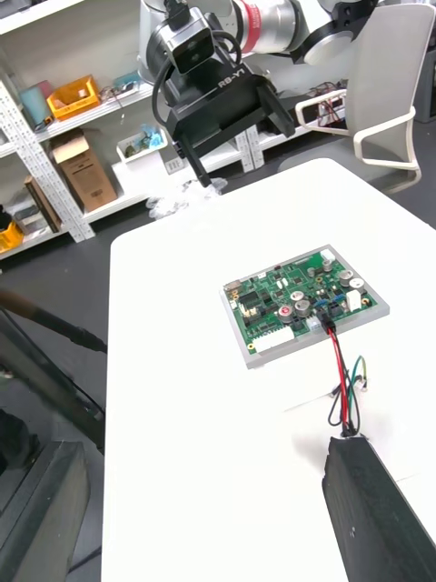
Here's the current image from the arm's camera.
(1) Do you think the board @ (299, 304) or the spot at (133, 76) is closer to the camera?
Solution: The board @ (299, 304).
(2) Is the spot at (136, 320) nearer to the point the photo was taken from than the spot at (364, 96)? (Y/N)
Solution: Y.
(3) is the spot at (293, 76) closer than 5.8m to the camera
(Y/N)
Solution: Y.
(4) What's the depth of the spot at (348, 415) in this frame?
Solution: About 0.474m.
